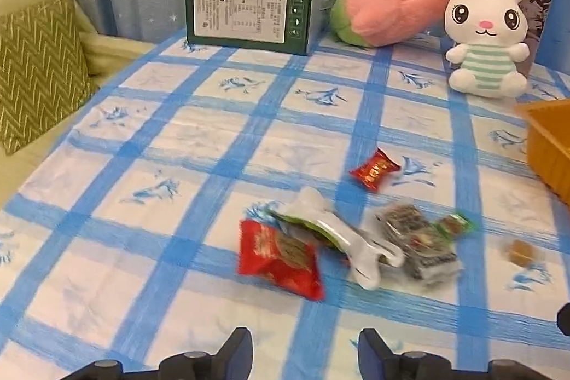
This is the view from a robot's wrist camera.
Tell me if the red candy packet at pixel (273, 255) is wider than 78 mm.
No.

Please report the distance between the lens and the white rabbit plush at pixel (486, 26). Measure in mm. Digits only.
471

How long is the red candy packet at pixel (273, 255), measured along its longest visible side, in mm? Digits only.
62

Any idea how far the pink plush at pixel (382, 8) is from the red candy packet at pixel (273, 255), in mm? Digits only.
471

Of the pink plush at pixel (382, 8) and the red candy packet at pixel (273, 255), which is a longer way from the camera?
pink plush

